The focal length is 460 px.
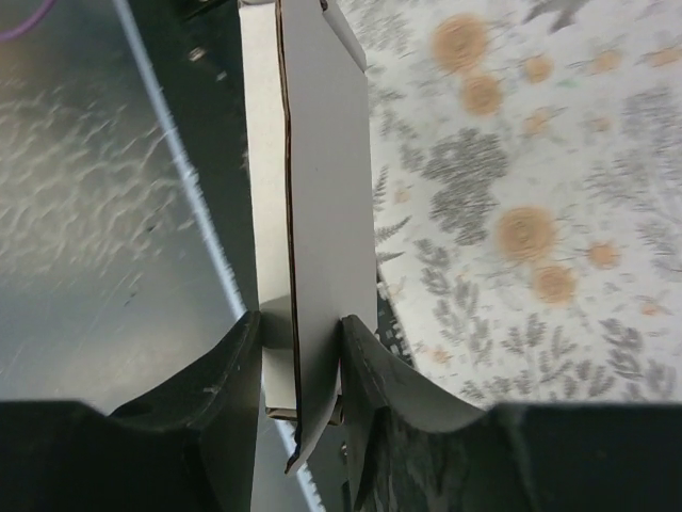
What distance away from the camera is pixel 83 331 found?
431mm

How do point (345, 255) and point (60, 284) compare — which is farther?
point (60, 284)

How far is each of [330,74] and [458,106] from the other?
21.9cm

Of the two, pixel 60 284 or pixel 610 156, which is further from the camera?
pixel 60 284

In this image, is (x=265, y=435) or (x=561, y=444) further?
(x=265, y=435)

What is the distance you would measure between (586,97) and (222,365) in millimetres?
336

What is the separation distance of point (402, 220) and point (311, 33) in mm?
235

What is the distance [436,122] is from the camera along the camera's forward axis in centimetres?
35.2

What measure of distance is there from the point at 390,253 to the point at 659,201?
186 millimetres

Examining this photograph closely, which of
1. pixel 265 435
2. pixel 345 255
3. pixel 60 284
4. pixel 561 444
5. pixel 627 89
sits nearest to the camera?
pixel 561 444

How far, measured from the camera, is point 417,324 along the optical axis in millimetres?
370

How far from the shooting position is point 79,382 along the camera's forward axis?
0.438 metres

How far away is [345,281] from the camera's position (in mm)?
164

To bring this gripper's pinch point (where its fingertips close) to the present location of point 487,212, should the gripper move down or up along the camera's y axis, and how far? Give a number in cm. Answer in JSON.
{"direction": "up", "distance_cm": 5.2}

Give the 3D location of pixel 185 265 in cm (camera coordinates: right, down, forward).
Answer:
(-13.9, 0.8, 40.1)

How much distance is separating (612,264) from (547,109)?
0.119 meters

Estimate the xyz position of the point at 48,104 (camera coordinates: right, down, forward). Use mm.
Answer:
(-275, -143, 412)

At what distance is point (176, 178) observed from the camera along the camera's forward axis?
394mm

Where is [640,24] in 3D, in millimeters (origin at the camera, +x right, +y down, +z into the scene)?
(199, -154, 322)

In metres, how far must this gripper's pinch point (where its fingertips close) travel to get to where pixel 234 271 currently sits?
0.256

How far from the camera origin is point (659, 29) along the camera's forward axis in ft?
1.051

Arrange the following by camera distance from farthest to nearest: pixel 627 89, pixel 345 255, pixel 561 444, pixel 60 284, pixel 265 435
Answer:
pixel 60 284
pixel 265 435
pixel 627 89
pixel 345 255
pixel 561 444

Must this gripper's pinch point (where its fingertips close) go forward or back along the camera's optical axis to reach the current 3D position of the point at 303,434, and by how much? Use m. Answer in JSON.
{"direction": "back", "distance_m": 0.019}

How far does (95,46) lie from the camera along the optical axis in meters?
0.397

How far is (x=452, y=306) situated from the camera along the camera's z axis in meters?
0.364

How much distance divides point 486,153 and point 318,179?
24.1 centimetres

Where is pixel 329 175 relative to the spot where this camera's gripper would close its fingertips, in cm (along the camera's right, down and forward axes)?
(0.9, -4.7, 0.4)
